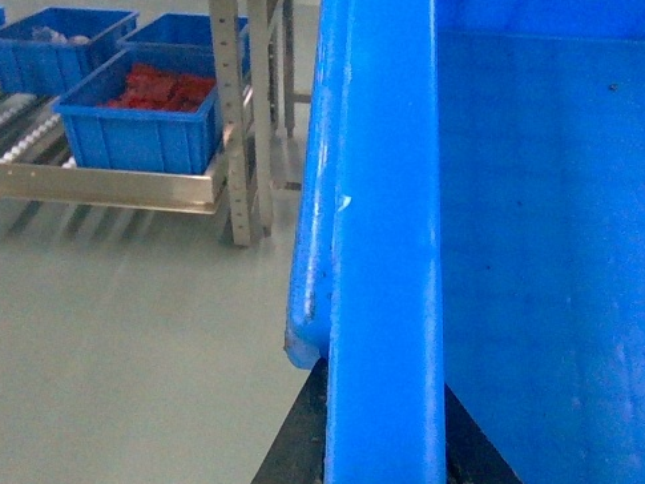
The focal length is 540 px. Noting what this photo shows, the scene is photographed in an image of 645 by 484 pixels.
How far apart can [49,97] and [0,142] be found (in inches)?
10.24

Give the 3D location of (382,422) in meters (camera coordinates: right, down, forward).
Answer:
(0.008, 0.023, 0.068)

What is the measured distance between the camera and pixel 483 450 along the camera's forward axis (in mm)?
72

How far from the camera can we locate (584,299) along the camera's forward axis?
23.9 centimetres

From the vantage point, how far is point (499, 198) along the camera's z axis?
261 millimetres

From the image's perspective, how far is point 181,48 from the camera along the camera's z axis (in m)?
1.543

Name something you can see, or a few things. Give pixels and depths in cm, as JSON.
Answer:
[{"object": "perforated steel post", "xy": [238, 99], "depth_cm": 125.8}, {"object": "blue box", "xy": [144, 119], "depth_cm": 119.6}]

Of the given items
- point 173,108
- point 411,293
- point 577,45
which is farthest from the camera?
point 173,108

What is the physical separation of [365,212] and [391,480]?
0.119ft

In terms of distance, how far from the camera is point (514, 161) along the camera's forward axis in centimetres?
26.8

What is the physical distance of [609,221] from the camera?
0.255 meters

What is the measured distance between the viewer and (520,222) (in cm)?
25.4

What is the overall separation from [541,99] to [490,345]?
13.7 centimetres

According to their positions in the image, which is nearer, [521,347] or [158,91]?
[521,347]

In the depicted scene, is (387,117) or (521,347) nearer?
(387,117)

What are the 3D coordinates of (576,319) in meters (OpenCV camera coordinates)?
(0.112, 0.034, 0.235)

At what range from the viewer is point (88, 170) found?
4.109 feet

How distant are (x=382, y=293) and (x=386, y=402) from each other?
0.57 inches
